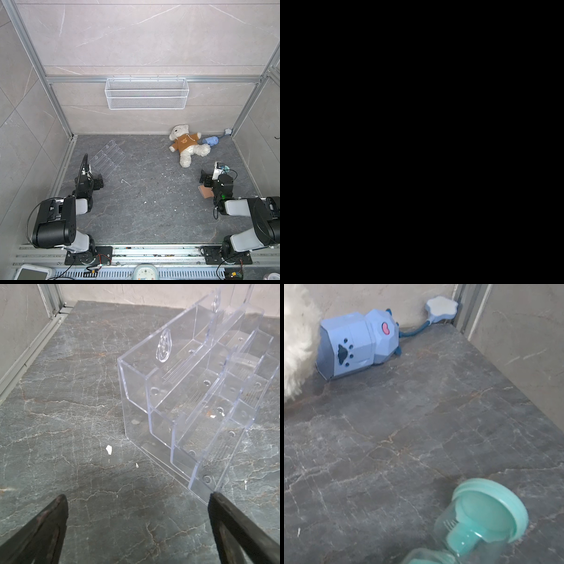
[request] What's the depth to the surface at x=408, y=496? [cm]
[reply] Roughly 22.6cm from the viewpoint.
[request] The teal hourglass at x=454, y=560 and the surface at x=354, y=401: which of them is farther from the lens?
[reply] The surface at x=354, y=401, it's more distant.
[request] How much distance separates the camera from the surface at x=529, y=336? [cm]
[reply] The surface at x=529, y=336 sits about 43.1cm away.
[request] camera to the surface at x=446, y=293 distance pls
[cm]
[reply] Estimated at 48.4cm.
[request] Please tell me the depth of the surface at x=333, y=421 as seen from the camera. [cm]
[reply] Close to 26.3cm.
[request] Is the surface at x=483, y=550 more in the foreground than the surface at x=347, y=361? Answer yes or no.
[reply] yes
